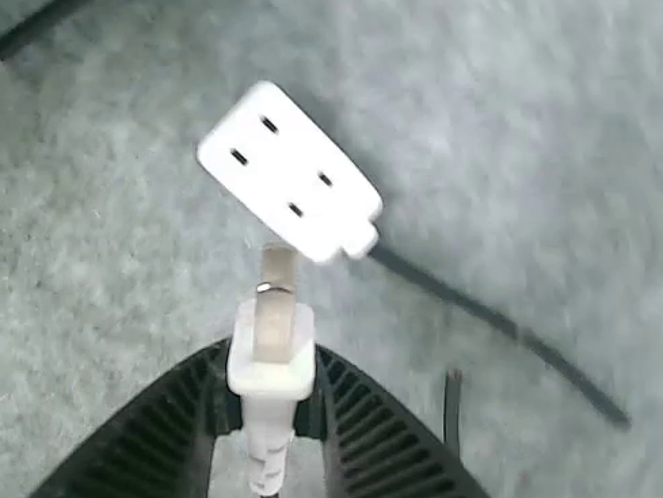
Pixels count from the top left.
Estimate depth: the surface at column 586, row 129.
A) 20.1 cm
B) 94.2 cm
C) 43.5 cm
A) 20.1 cm
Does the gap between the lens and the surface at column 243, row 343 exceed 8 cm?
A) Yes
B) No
A) Yes
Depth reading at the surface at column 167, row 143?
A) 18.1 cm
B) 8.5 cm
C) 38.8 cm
A) 18.1 cm
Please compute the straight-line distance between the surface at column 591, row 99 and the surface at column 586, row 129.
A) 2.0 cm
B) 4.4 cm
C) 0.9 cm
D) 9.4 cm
C) 0.9 cm
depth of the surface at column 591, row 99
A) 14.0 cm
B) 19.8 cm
B) 19.8 cm
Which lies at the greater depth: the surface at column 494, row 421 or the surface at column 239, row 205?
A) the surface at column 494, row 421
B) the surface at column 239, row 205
A) the surface at column 494, row 421
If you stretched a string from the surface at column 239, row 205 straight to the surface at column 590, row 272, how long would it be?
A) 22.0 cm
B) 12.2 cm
B) 12.2 cm
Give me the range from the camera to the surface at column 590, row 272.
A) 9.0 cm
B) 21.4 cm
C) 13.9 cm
B) 21.4 cm
